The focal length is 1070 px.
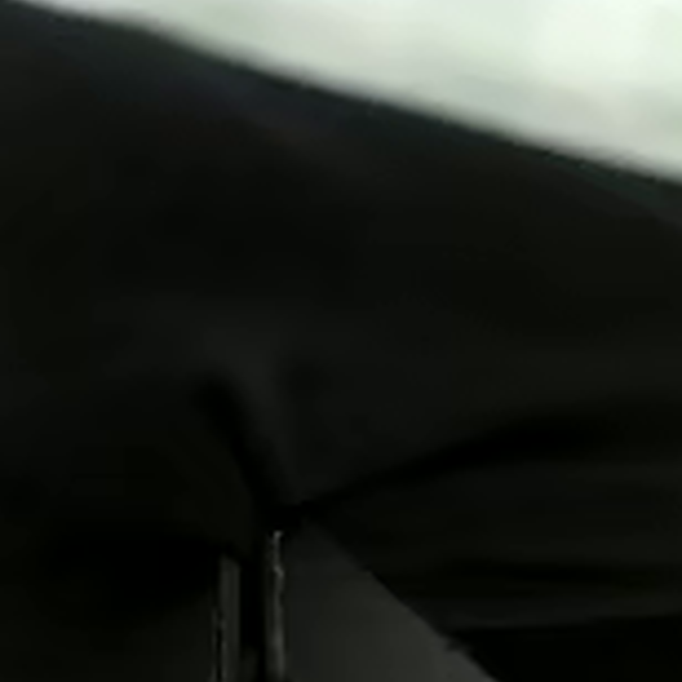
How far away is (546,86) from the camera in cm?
30.9

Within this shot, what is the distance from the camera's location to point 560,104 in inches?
12.15

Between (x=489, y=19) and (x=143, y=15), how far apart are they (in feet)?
0.325

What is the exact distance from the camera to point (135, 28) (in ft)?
0.827

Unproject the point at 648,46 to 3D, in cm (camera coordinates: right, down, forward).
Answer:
(9.0, -8.7, 32.3)

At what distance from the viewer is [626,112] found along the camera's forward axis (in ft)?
1.046

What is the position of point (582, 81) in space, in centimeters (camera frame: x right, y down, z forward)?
(6.9, -7.5, 31.4)

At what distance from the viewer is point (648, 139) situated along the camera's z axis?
32.4 centimetres

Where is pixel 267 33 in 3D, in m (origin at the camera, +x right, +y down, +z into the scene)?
(-0.018, -0.077, 0.268)

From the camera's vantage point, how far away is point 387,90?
28.5 cm

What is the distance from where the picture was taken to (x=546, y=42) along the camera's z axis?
30.8cm

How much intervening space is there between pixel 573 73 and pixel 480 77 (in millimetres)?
33

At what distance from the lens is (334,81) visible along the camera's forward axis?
278 millimetres

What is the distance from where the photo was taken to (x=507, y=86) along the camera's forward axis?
30.0 cm
